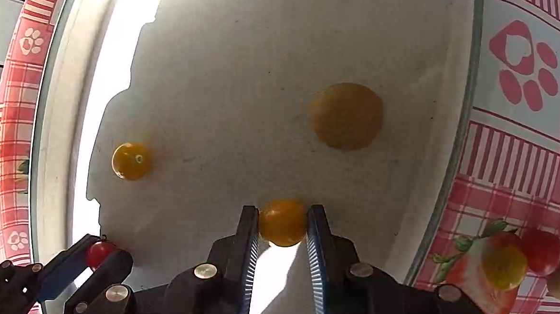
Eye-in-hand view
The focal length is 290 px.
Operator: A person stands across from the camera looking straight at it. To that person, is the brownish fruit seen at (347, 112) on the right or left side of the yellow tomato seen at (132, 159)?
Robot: Left
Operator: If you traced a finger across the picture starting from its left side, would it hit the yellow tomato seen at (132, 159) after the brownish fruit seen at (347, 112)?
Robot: No
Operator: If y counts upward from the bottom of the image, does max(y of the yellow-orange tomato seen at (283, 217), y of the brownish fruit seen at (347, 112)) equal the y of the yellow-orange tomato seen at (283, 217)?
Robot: No
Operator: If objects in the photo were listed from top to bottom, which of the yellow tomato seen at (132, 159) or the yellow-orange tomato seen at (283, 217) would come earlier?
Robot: The yellow tomato
